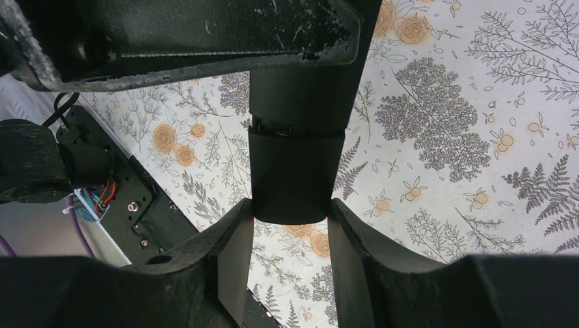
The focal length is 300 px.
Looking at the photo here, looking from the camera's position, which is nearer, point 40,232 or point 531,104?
point 531,104

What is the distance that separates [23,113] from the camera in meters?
0.489

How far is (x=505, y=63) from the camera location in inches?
10.81

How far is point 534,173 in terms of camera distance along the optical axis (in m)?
0.273

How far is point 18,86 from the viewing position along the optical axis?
1.599 feet

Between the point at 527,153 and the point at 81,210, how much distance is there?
587 mm

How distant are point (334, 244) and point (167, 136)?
0.347 m

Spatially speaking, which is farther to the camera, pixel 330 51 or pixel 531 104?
pixel 531 104

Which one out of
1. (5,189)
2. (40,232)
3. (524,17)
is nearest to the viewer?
(524,17)

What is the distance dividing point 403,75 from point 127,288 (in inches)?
12.49

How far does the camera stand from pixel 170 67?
3.05 inches

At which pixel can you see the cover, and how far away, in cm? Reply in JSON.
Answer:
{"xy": [297, 174], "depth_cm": 12.4}

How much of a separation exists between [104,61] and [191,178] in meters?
0.326

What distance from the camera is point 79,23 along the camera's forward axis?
73mm

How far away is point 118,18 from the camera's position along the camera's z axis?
0.076 meters

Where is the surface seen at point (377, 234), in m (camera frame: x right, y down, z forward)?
(0.028, 0.022, 0.095)

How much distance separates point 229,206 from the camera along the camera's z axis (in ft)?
1.238

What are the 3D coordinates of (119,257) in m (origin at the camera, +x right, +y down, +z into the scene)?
(-0.261, 0.135, 0.441)
